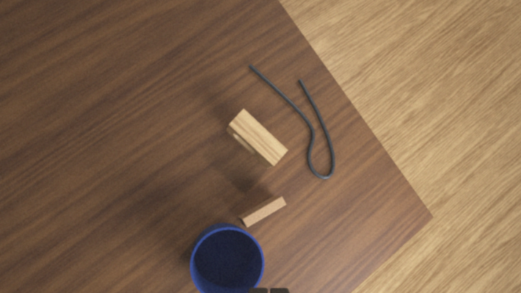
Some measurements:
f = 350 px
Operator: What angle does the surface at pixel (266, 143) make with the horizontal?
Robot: Approximately 0 deg.
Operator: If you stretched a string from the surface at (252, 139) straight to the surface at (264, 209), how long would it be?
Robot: Approximately 9.4 centimetres.
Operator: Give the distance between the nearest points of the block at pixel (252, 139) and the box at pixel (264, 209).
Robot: Approximately 4.1 centimetres.
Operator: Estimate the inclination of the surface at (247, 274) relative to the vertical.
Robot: Approximately 2 deg.
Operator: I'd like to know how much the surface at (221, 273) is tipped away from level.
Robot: Approximately 0 deg.
